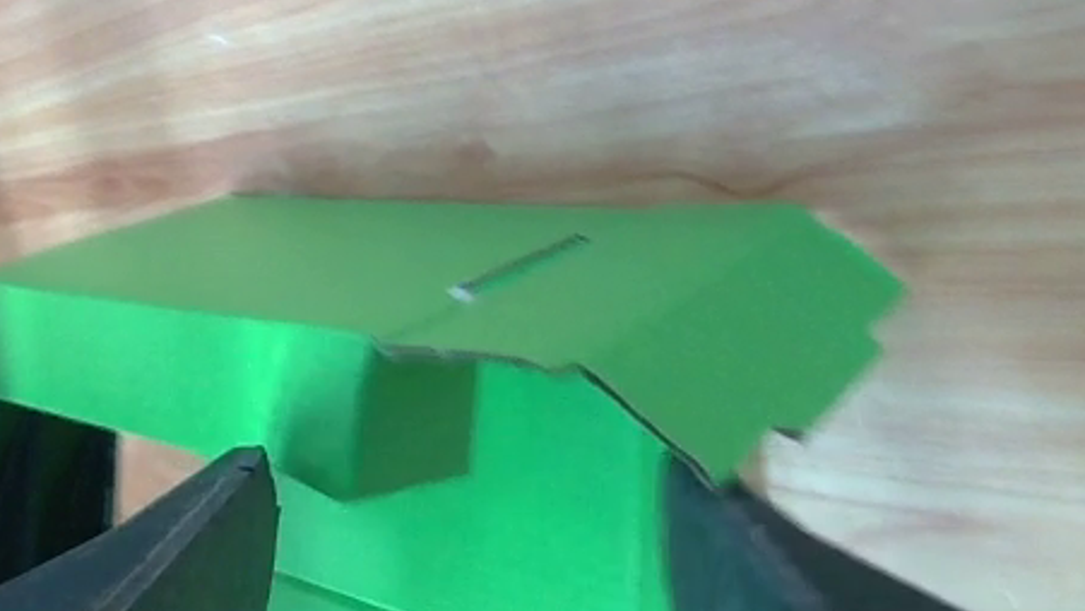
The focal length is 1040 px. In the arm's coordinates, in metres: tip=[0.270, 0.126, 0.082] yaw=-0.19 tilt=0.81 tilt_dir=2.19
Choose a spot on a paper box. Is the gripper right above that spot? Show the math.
Paper box: pixel (518, 316)
Spot straight below the gripper: (663, 340)
Error right in the picture ~ 0.011 m (measured in the arm's xy plane; from this camera angle, the point appears left of the landing spot)
Error up in the picture ~ 0.024 m
Picture right, in the arm's axes = (cos(yaw), sin(yaw)) = (cos(-0.19), sin(-0.19)) = (0.982, -0.189)
Picture up, in the arm's axes = (-sin(yaw), cos(yaw)) = (0.189, 0.982)
Move = error right * picture right + error up * picture up = 0.011 * (0.982, -0.189) + 0.024 * (0.189, 0.982) = (0.015, 0.021) m
Goal = tip + move = (0.270, 0.126) + (0.015, 0.021) = (0.285, 0.147) m
Distance to move = sqrt(0.015**2 + 0.021**2) = 0.026 m
Lined up (within 0.02 m)? 0.026 >= 0.02, so no
